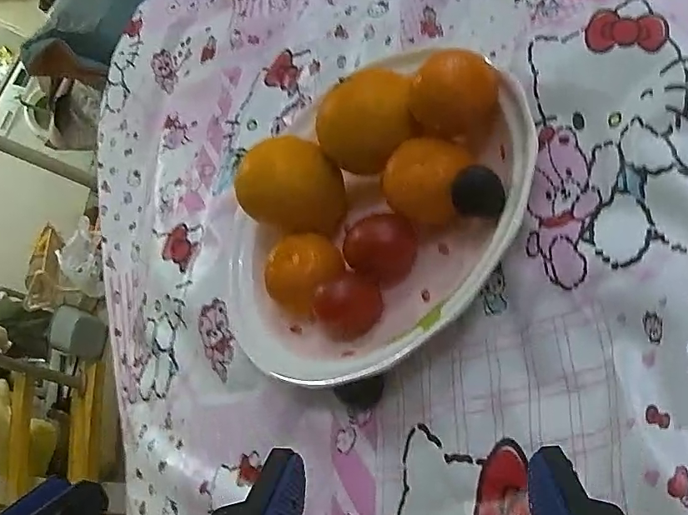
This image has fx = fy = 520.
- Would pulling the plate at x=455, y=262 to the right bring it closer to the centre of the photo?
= no
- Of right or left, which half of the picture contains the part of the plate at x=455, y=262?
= right
